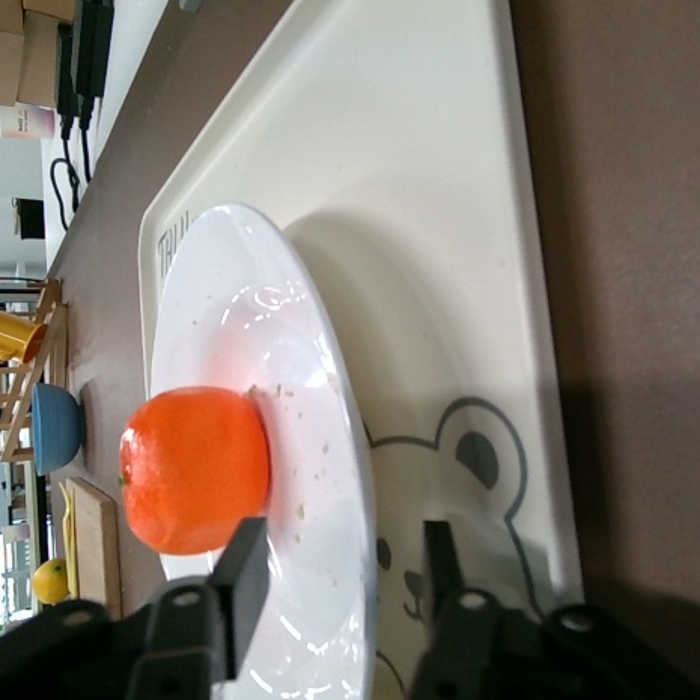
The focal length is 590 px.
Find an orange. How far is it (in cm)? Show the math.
Pixel: (194, 459)
Edge pixels: (194, 387), (194, 553)
Span in the image = 553 − 387 = 166 px
True span ≈ 7.1 cm
Distance from the camera = focal length × true span / span in the image = 590 × 7.1 / 166 = 25.2 cm
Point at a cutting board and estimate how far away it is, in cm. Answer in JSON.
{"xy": [95, 511], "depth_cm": 67.4}
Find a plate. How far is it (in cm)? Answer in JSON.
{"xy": [241, 319], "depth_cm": 26.5}
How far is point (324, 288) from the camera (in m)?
0.231
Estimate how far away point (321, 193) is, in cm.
23.2
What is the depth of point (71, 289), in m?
0.914
